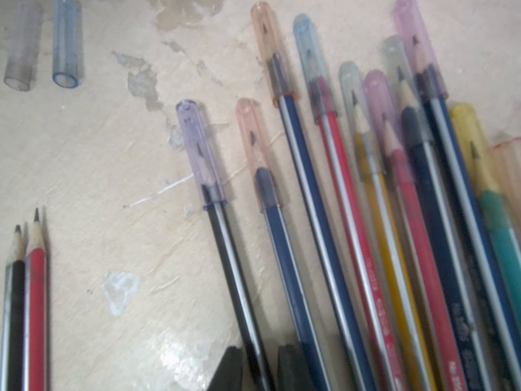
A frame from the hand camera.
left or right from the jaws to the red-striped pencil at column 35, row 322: left
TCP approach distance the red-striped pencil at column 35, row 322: 0.6 inches
